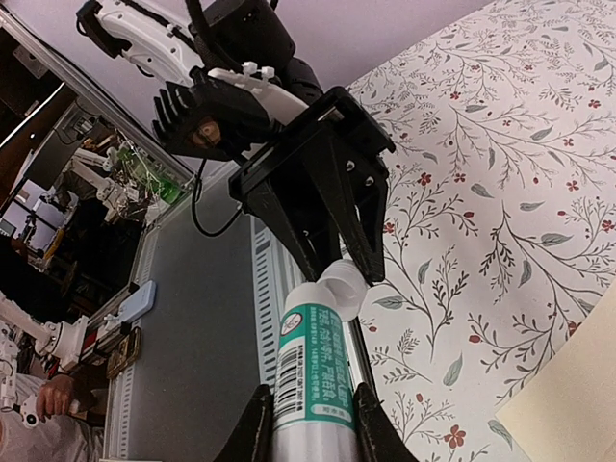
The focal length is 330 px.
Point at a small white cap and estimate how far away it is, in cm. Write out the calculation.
Location: (341, 278)
Edges: (331, 264), (359, 309)
Size in pixels = √((359 − 331)² + (309 − 264)²) = 53 px
Physical size ≈ 2.7 cm
Distance from the camera = focal length × physical size / size in pixels = 330 × 2.7 / 53 = 16.8 cm
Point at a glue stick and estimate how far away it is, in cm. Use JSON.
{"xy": [313, 397], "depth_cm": 7.5}
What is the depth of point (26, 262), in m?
2.03
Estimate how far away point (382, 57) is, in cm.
64.2
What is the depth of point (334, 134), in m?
0.17
